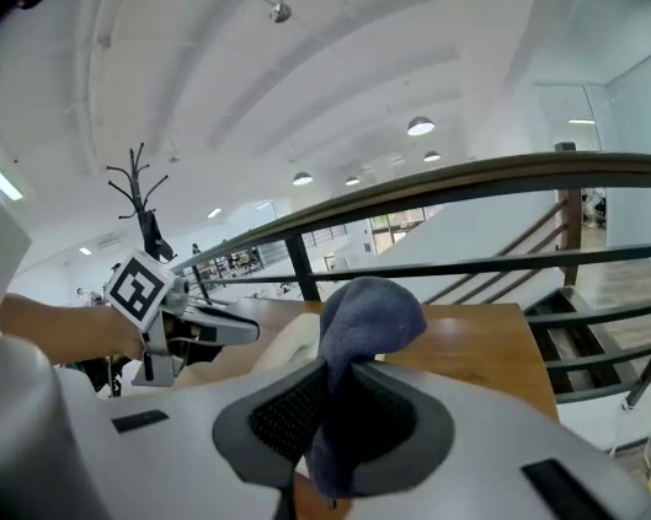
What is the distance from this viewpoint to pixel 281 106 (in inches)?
146.79

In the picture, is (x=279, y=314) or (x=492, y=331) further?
(x=279, y=314)

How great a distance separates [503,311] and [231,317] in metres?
0.499

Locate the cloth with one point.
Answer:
[363,311]

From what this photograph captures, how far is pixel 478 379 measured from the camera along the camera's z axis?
183 millimetres

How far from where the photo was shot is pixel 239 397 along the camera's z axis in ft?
0.196

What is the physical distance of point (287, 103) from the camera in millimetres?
3688

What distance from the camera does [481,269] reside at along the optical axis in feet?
1.246

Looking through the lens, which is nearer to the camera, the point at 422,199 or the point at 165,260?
the point at 422,199

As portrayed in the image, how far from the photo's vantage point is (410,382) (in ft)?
0.225

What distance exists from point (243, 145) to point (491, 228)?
6.019 meters

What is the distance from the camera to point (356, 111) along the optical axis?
442.8 centimetres

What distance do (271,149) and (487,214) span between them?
5971mm

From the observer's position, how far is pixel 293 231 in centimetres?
67.0

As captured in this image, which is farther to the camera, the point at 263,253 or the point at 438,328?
the point at 263,253

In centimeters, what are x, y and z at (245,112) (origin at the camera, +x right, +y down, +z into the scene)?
(-188.4, -343.7, 355.5)

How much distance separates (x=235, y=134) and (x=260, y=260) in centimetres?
387.7

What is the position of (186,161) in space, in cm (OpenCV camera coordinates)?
(-365.0, -259.3, 398.4)
